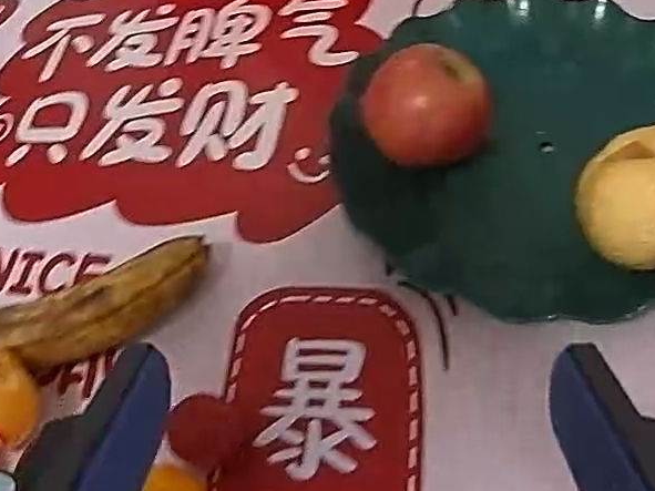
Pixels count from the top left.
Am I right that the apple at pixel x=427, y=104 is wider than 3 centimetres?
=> Yes.
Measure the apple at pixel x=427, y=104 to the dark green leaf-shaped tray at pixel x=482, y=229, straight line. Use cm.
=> 6.9 centimetres.
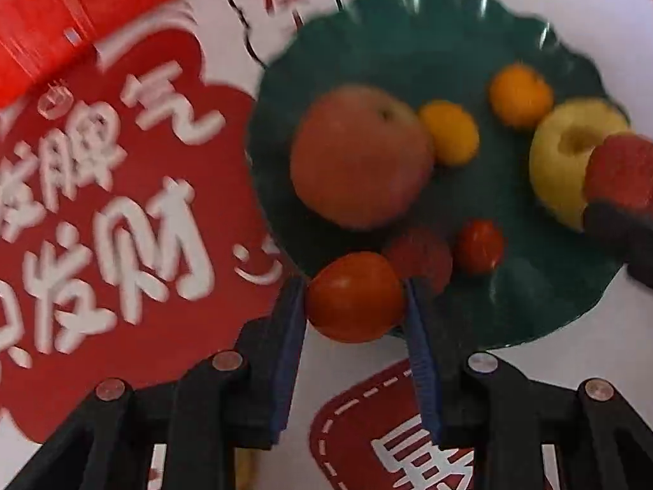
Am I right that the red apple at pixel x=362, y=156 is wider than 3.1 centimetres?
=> Yes.
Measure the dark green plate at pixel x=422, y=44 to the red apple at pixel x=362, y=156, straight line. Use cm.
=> 13.2 centimetres.
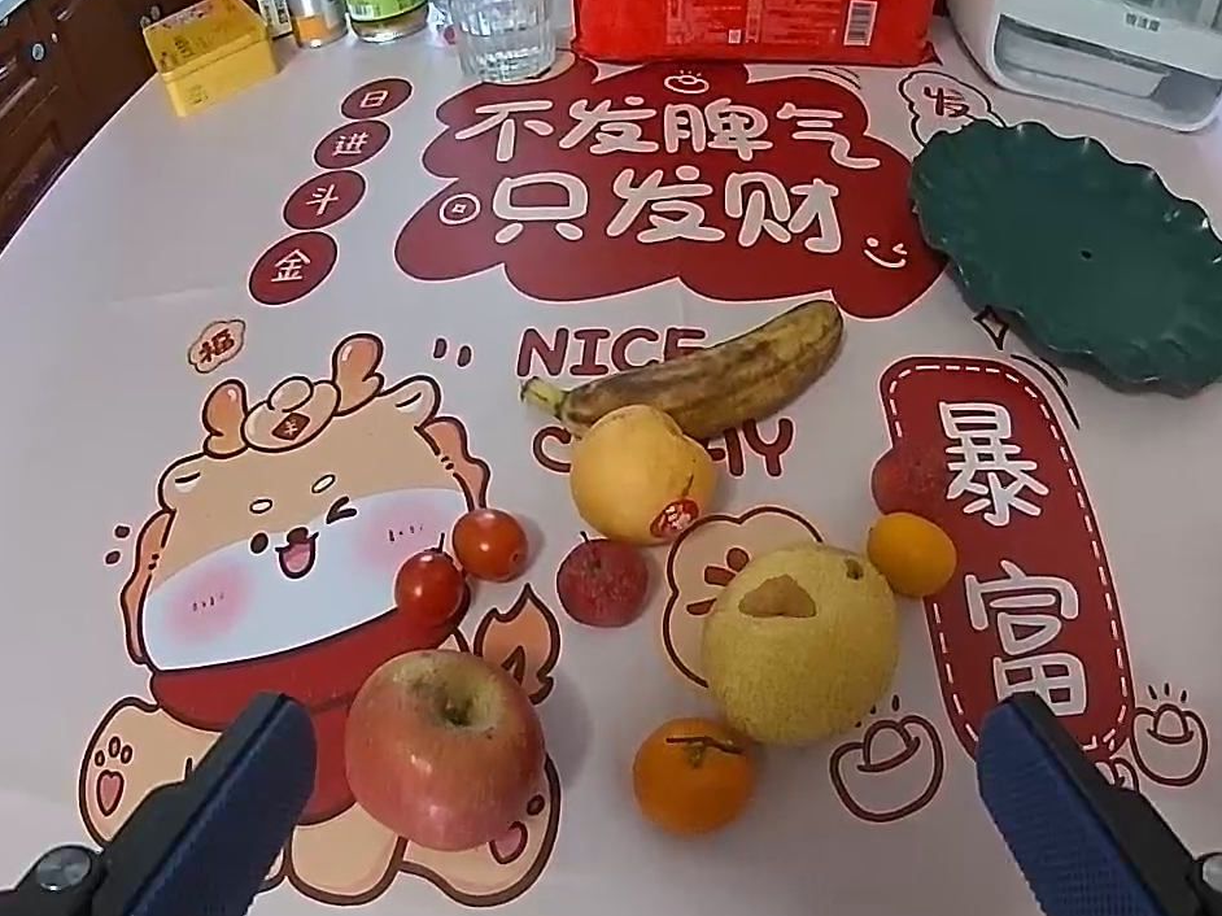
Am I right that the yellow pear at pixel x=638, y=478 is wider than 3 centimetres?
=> Yes.
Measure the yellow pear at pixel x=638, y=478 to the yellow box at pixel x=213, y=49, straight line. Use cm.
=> 56.7 centimetres.
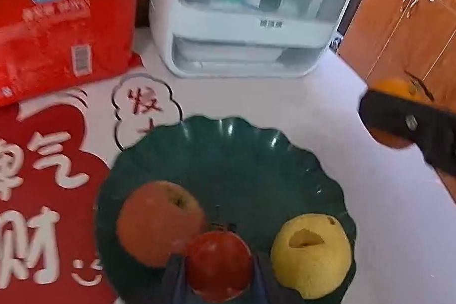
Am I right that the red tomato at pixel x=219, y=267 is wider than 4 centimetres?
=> No.
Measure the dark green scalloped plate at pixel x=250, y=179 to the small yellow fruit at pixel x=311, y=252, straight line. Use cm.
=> 11.3 centimetres.
